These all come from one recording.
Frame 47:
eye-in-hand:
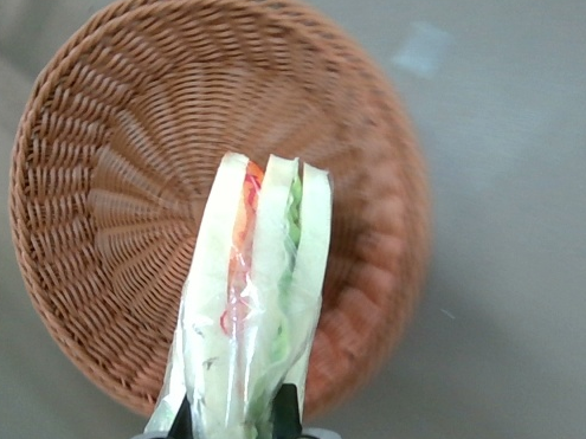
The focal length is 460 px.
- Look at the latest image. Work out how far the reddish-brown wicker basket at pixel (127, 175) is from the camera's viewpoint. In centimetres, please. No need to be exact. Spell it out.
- thirty-five centimetres
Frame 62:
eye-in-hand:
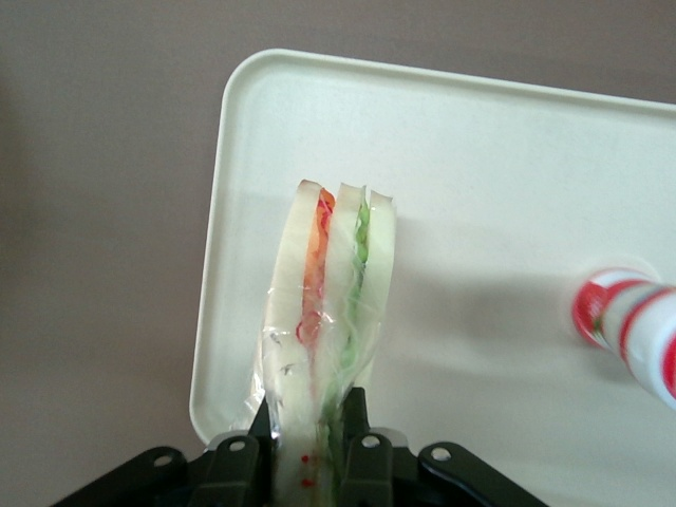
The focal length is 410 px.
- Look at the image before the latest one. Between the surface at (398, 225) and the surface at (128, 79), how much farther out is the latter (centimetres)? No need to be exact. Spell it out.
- six centimetres
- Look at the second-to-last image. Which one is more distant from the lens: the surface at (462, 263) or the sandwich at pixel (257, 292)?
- the surface at (462, 263)
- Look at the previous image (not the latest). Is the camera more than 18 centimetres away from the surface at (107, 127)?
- yes
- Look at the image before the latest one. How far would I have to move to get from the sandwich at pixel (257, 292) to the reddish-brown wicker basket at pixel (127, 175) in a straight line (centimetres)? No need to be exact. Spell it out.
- twenty-three centimetres
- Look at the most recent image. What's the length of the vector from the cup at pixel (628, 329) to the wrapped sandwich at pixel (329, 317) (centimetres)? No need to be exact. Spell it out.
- fifteen centimetres
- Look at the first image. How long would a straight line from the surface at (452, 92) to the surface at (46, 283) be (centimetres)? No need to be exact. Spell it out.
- thirty-two centimetres
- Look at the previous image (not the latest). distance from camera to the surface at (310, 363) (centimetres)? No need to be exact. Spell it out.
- thirty-one centimetres
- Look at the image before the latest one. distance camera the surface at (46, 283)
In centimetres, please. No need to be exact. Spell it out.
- thirty-three centimetres
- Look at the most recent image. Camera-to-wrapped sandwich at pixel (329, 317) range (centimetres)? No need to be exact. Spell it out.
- fourteen centimetres
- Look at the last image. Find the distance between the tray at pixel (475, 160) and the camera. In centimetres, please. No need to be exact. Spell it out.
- twenty-five centimetres
